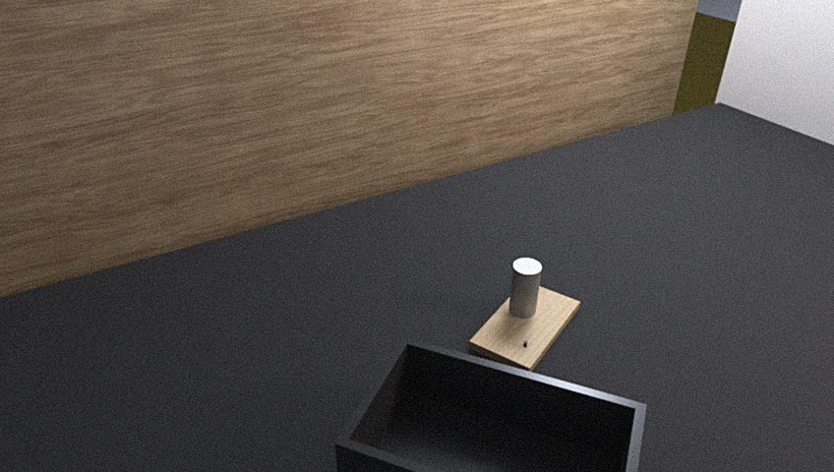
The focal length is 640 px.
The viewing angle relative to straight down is 57°.
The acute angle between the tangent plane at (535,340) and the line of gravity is 90°.
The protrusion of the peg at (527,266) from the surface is 0.066 m.
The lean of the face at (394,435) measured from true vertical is 90°.
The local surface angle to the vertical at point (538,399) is 0°.
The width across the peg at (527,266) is 0.033 m.
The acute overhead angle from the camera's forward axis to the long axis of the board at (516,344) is 35°.
